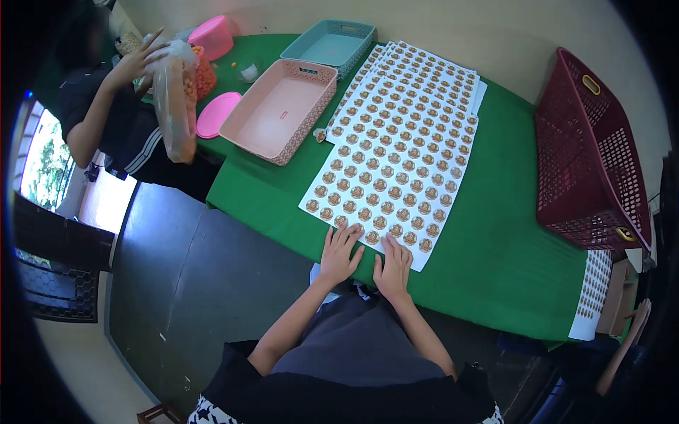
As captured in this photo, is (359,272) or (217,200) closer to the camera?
(359,272)

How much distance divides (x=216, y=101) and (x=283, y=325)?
77.8 cm

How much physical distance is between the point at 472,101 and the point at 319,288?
2.254 feet

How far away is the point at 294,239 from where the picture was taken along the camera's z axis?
1.633 feet

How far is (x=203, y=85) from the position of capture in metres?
0.641

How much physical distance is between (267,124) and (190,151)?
29.1 centimetres

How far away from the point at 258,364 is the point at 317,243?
0.296 meters

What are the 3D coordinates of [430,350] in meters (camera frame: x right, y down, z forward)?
(0.160, 0.271, 0.316)

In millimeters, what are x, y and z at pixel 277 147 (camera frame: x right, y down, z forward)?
(-175, -148, 530)

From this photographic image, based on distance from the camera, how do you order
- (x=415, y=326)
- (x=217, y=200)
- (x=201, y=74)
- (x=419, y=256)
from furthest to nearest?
(x=201, y=74) → (x=217, y=200) → (x=419, y=256) → (x=415, y=326)

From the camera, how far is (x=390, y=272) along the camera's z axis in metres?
0.416

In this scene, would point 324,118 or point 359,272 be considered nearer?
point 359,272

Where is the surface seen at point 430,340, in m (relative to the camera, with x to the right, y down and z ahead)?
(0.164, 0.258, 0.333)

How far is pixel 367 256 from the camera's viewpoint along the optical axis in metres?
0.462

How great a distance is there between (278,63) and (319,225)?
53.0 centimetres

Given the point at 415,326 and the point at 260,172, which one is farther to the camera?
the point at 260,172

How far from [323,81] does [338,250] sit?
50.0 centimetres

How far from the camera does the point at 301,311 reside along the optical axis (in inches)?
14.74

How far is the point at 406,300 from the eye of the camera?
39.4 cm

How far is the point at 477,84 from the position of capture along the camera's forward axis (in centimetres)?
56.5

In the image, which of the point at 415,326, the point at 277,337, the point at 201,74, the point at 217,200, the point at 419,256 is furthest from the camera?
the point at 201,74

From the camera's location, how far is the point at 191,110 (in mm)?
552

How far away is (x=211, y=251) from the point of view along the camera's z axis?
133.3 cm
